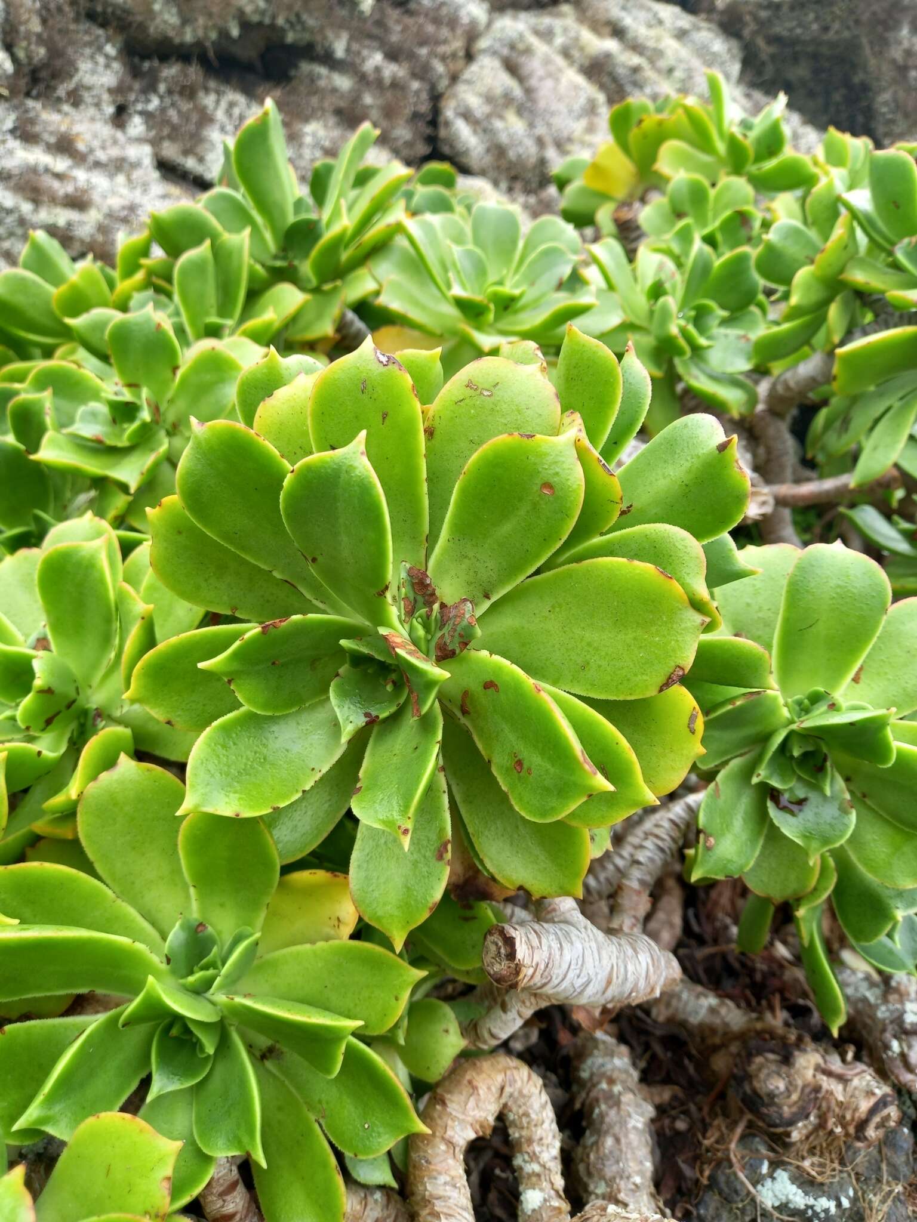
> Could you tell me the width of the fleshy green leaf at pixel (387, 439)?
Around 0.036 m.
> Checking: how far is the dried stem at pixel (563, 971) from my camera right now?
Around 0.405 m.
